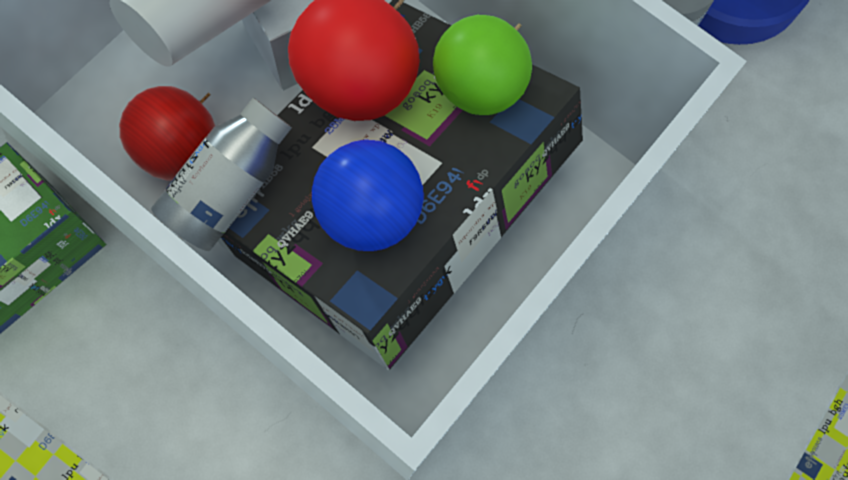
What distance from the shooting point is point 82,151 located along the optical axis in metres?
0.656

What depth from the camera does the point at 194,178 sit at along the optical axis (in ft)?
1.736

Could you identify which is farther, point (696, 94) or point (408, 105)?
point (408, 105)

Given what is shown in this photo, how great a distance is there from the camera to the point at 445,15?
0.693 meters

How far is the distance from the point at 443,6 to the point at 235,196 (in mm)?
251

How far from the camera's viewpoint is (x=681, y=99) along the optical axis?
22.20 inches

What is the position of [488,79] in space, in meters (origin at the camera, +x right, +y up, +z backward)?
(0.039, 0.096, -0.526)

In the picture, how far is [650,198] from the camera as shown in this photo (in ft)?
2.186

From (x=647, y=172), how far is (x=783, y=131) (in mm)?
257

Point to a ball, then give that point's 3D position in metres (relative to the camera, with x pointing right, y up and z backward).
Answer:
(367,195), at (-0.031, 0.025, -0.485)

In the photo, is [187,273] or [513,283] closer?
[187,273]

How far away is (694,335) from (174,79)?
0.434 m

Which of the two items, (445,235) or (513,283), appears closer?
(445,235)

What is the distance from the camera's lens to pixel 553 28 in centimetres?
60.2

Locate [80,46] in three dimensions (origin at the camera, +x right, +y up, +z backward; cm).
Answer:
(-25.6, 14.4, -65.7)

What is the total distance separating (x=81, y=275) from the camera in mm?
632

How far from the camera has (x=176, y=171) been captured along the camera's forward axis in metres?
0.611

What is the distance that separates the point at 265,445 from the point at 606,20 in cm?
36.0
